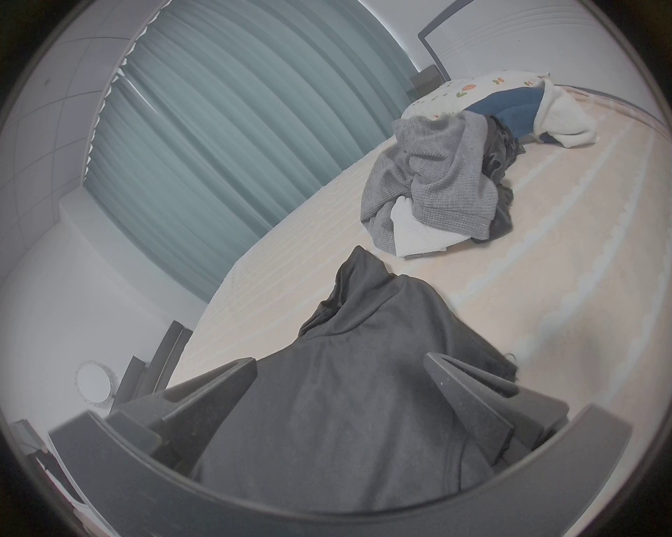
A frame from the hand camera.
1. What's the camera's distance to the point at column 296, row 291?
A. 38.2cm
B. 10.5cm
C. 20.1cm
A. 38.2cm
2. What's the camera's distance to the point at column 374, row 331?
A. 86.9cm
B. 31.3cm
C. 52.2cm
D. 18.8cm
D. 18.8cm
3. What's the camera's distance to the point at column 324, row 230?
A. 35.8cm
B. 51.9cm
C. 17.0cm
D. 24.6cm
B. 51.9cm
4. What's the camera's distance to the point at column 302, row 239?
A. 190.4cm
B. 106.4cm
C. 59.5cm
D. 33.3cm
C. 59.5cm
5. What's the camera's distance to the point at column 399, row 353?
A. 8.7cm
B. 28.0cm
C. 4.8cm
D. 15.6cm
D. 15.6cm
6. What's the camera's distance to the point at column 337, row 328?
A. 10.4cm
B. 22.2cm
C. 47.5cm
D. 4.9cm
B. 22.2cm
